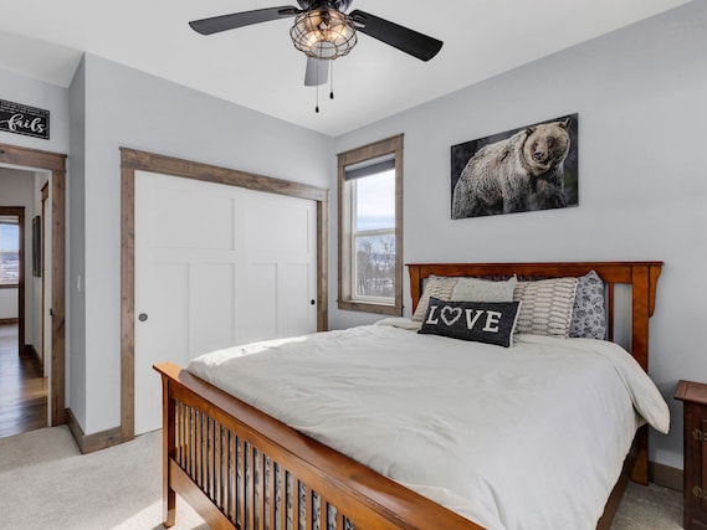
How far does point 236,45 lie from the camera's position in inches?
99.9

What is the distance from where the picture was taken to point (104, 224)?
2683 mm

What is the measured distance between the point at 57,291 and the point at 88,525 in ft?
6.08

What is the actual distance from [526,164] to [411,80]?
3.50 ft

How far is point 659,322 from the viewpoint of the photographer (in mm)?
2263

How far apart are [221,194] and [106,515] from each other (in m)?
2.33

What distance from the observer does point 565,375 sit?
157 cm

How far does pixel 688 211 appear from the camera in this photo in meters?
2.17

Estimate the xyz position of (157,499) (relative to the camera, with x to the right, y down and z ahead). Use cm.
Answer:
(-104, 124, 206)

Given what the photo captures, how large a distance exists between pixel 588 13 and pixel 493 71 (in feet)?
2.34

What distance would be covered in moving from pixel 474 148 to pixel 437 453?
2622mm

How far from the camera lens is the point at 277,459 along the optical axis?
3.72 feet

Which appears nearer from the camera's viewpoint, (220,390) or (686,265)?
(220,390)

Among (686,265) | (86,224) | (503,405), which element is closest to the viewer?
(503,405)

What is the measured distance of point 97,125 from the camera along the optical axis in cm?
265

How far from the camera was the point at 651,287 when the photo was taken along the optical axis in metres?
2.24

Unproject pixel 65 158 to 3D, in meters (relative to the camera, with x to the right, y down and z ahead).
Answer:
(-2.23, -0.83, 3.00)

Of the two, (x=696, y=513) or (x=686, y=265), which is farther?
(x=686, y=265)

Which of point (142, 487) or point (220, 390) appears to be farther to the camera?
point (142, 487)

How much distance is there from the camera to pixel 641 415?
75.0 inches

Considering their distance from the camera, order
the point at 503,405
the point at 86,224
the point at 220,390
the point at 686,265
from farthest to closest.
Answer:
1. the point at 86,224
2. the point at 686,265
3. the point at 220,390
4. the point at 503,405

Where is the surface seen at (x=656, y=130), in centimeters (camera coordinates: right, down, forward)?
(172, -76, 227)

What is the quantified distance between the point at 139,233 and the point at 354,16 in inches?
84.7
